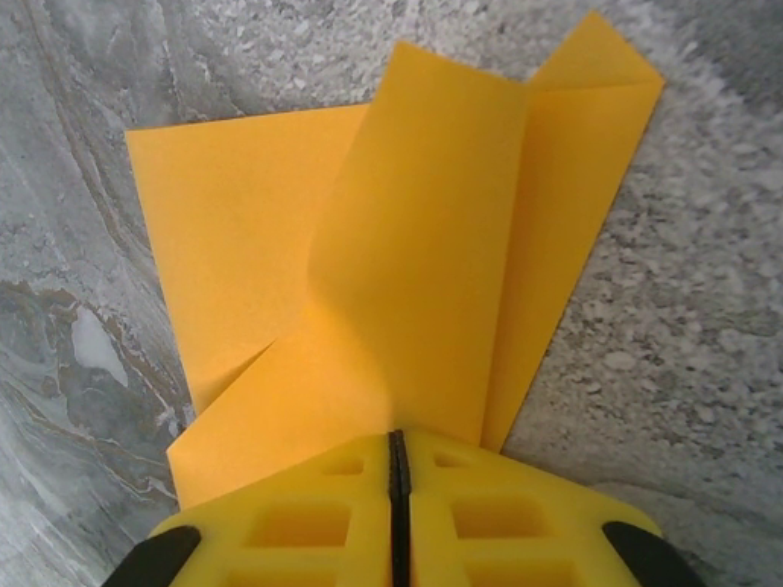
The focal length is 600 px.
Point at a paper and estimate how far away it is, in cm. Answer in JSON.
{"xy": [371, 265], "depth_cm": 8.2}
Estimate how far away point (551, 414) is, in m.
0.08
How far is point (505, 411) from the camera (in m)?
0.08
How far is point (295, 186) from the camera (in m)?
0.09
